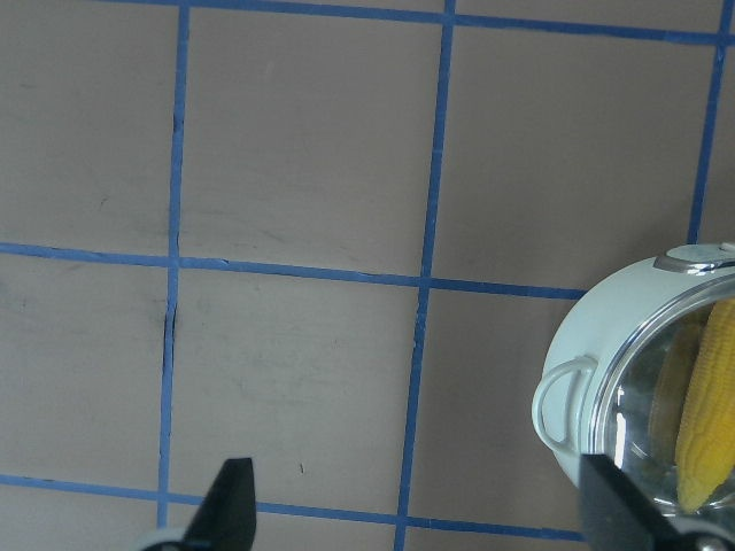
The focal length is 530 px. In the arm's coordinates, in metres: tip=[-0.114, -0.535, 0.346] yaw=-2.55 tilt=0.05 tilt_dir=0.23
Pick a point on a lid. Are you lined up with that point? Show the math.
Lid: pixel (664, 402)
Where the gripper would land: (399, 305)
Offset right in the picture ≈ 0.236 m
Offset up in the picture ≈ -0.085 m
Picture right, in the arm's axes = (cos(yaw), sin(yaw)) = (cos(-2.55), sin(-2.55)) = (-0.830, -0.558)
Picture up, in the arm's axes = (-sin(yaw), cos(yaw)) = (0.558, -0.830)
Move = offset right × picture right + offset up × picture up = 0.236 × (-0.830, -0.558) + (-0.085) × (0.558, -0.830) = (-0.243, -0.061) m
New position = tip + move = (-0.114, -0.535) + (-0.243, -0.061) = (-0.357, -0.596) m
Length of the move = √((-0.243)² + (-0.061)²) = 0.251 m
Lined up (within 0.02 m)? 0.251 ≥ 0.02, so no
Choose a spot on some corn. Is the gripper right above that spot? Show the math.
Corn: pixel (705, 442)
Where the gripper would land: (399, 305)
Offset right in the picture ≈ 0.240 m
Offset up in the picture ≈ -0.098 m
Picture right, in the arm's axes = (cos(yaw), sin(yaw)) = (cos(-2.55), sin(-2.55)) = (-0.830, -0.558)
Picture up, in the arm's axes = (-sin(yaw), cos(yaw)) = (0.558, -0.830)
Move = offset right × picture right + offset up × picture up = 0.240 × (-0.830, -0.558) + (-0.098) × (0.558, -0.830) = (-0.254, -0.053) m
New position = tip + move = (-0.114, -0.535) + (-0.254, -0.053) = (-0.368, -0.588) m
Length of the move = √((-0.254)² + (-0.053)²) = 0.259 m
Lined up (within 0.02 m)? 0.259 ≥ 0.02, so no
